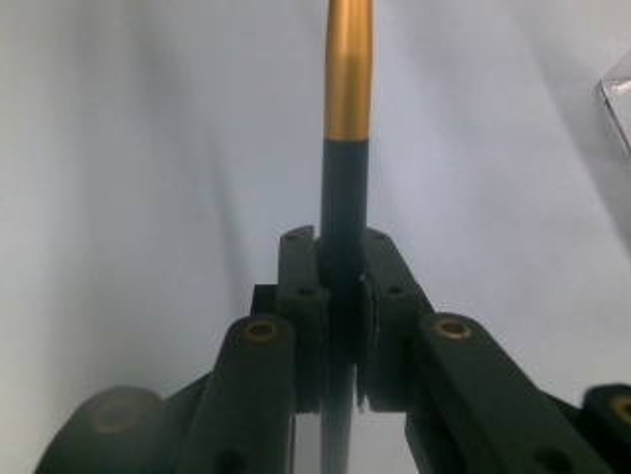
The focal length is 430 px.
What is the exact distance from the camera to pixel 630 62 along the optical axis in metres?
0.19

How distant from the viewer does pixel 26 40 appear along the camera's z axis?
0.657ft

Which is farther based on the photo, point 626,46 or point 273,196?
point 626,46

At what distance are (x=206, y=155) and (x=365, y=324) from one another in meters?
0.13

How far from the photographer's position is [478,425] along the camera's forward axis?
4.7 cm

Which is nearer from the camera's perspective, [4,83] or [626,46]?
[4,83]

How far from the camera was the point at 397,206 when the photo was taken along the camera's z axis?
0.18m

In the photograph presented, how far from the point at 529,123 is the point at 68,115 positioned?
0.21 meters

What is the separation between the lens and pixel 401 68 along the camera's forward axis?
8.16 inches

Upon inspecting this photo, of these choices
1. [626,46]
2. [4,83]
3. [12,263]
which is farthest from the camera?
[626,46]

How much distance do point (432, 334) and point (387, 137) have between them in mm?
144

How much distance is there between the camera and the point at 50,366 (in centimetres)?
15.1

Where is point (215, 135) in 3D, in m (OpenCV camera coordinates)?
(-0.044, -0.045, 0.188)

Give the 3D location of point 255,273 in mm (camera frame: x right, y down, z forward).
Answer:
(-24, 14, 168)

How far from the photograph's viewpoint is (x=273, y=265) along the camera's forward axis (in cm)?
17.0

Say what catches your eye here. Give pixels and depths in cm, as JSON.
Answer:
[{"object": "black-and-gold pen", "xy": [348, 149], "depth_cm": 6.7}]

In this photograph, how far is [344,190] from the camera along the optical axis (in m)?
0.07

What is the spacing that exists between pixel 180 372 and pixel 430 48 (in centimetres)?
18.7
